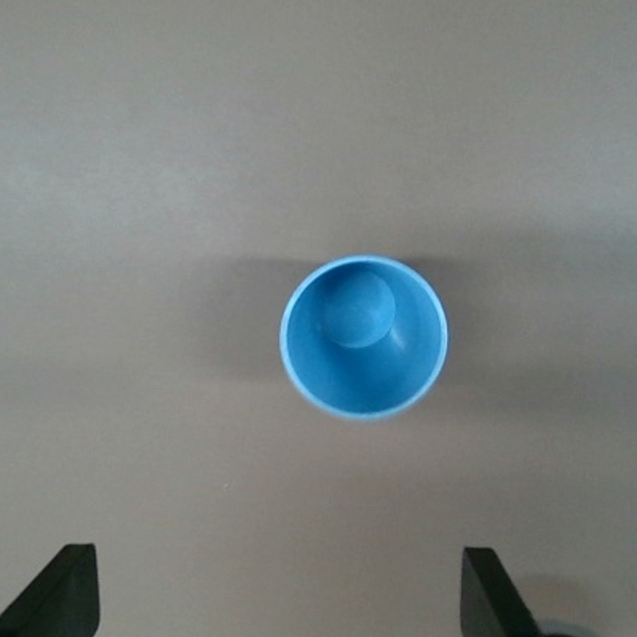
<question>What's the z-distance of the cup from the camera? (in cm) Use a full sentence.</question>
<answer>From the viewpoint of this photo, the cup is 41.1 cm away.</answer>
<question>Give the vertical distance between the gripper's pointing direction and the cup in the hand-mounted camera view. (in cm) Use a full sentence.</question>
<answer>In the tool frame, the up-or-down offset from the tool line to the cup is 5.6 cm up.</answer>
